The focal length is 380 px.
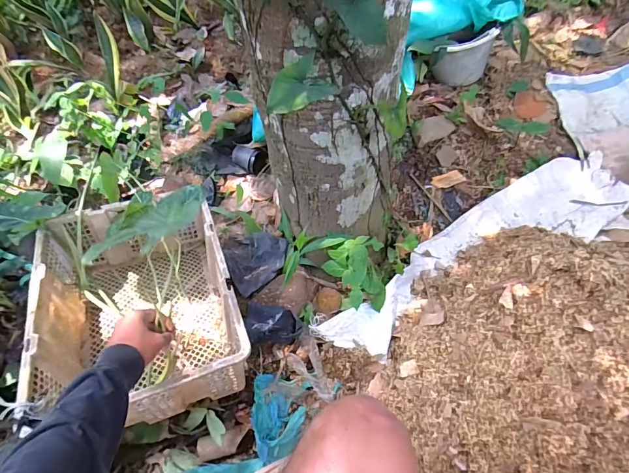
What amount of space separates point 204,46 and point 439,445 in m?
1.678

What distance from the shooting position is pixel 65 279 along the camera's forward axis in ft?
2.854

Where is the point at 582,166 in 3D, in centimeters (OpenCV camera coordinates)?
(73.2, -19.2, 104.7)

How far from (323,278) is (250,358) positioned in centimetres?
25.9

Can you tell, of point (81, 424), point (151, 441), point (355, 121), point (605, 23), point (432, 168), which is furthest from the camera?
point (605, 23)

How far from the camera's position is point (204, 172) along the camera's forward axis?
4.028ft

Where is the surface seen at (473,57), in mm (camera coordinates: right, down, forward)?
(481, -540, 1159)

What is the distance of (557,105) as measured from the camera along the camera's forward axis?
1180 millimetres

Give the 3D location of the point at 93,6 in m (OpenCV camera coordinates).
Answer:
(-1.244, -1.292, 2.156)

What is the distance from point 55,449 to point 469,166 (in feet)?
3.442

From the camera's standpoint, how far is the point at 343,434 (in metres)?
0.321

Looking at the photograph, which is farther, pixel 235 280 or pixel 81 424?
pixel 235 280

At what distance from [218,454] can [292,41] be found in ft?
2.420

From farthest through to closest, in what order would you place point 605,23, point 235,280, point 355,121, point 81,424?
point 605,23 → point 235,280 → point 355,121 → point 81,424

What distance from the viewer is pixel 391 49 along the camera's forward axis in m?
0.648

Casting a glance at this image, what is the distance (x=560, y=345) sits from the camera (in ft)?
2.408

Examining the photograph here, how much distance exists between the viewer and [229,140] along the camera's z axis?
118.0 centimetres

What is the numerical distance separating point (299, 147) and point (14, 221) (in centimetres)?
65.1

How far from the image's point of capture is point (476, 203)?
40.12 inches

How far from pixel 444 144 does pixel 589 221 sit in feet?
1.377

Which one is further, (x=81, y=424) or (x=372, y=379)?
(x=372, y=379)

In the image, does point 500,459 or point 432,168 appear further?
point 432,168

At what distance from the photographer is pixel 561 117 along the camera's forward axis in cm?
114.9
